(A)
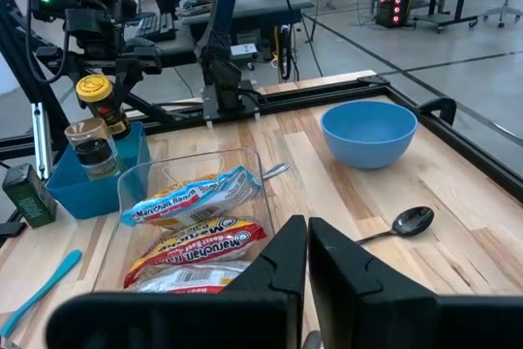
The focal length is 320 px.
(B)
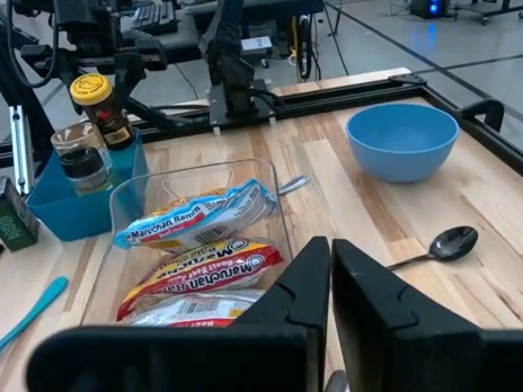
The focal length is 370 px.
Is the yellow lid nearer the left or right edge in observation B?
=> left
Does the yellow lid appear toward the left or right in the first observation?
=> left
